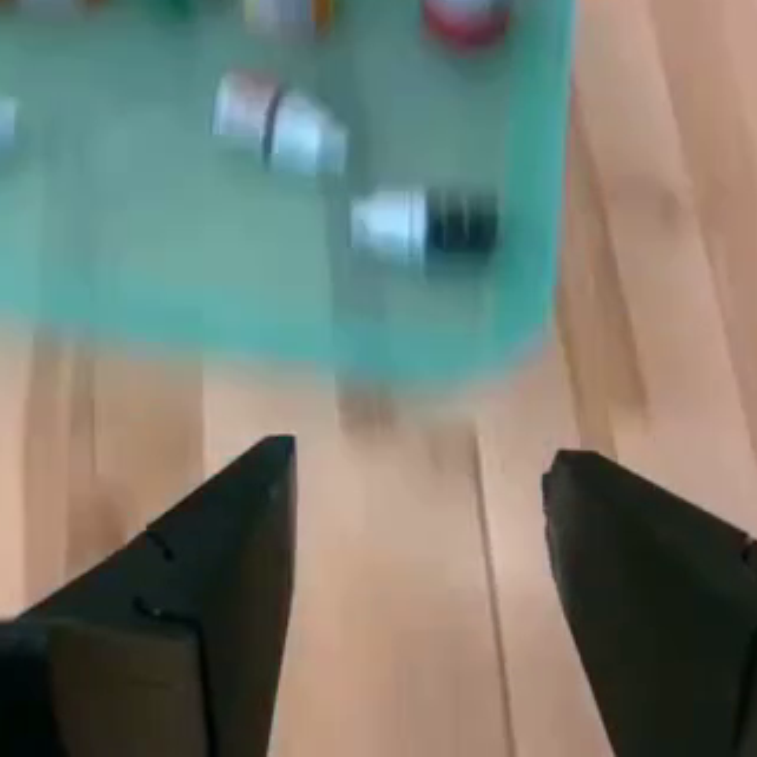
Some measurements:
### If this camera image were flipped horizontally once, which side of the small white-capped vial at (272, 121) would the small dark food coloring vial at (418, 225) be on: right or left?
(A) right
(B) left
B

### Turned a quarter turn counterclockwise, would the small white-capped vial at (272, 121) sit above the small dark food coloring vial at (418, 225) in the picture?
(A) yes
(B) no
B

